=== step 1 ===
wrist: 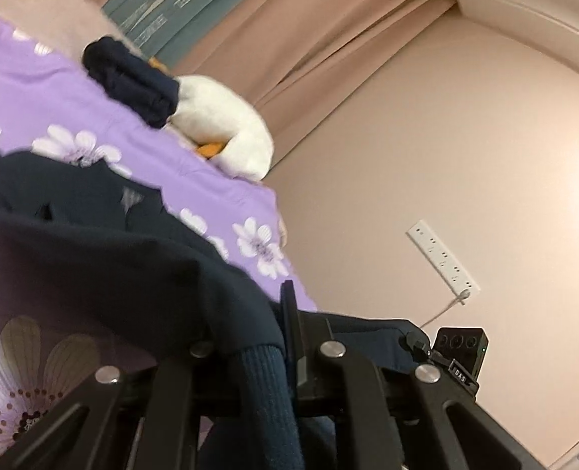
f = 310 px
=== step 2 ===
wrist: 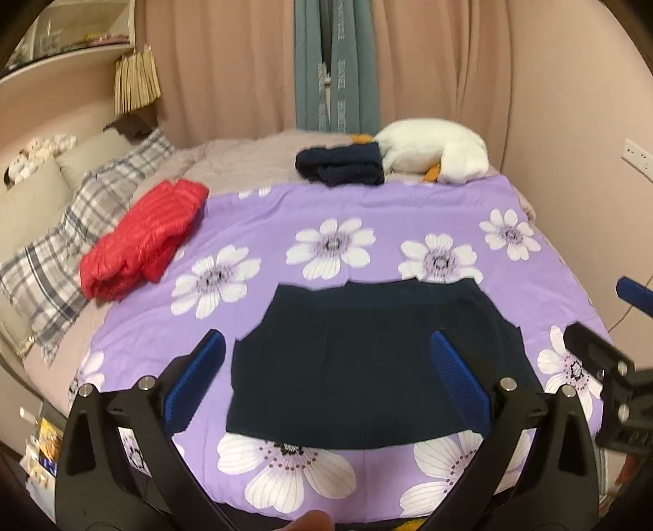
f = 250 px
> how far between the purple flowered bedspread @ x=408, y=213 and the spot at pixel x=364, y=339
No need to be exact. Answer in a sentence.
It comes to 0.5 meters.
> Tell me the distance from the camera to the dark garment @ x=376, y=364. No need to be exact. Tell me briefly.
Close to 0.4 meters.
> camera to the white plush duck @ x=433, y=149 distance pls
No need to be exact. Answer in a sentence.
Its depth is about 0.8 meters.
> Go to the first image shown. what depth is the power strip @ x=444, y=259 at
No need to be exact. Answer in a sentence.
It's about 1.1 meters away.
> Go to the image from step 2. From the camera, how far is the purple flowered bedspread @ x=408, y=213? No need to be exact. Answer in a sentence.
Its depth is about 0.8 meters.
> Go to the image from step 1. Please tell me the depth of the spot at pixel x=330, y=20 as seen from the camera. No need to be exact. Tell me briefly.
Depth: 1.4 meters.
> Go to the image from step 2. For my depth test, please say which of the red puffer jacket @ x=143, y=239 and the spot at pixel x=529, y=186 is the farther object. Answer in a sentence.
It's the spot at pixel x=529, y=186.
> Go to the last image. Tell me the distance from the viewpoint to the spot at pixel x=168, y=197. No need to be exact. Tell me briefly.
Close to 0.7 meters.
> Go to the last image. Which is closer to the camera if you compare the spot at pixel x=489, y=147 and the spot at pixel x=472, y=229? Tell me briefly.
Closer: the spot at pixel x=472, y=229
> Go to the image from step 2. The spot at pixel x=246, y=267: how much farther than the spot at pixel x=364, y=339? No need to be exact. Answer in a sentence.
It's 0.2 meters farther away.
